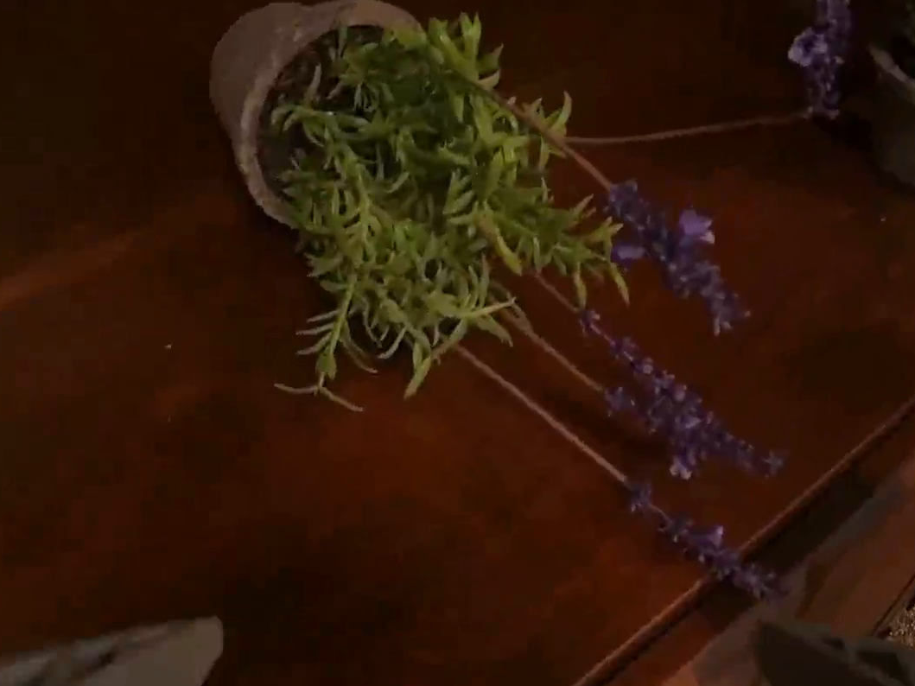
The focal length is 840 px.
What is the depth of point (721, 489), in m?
0.285
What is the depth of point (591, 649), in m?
0.242
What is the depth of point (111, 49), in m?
0.319
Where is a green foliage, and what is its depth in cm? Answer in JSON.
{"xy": [420, 201], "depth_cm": 29.9}
